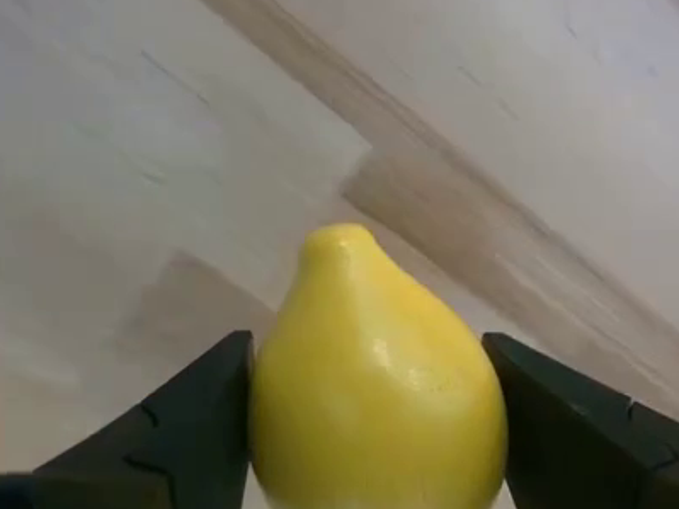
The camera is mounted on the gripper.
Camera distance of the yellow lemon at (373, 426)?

The yellow lemon at (373, 426) sits about 7.8cm away.

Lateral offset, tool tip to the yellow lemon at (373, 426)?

0.4cm left, more or less.

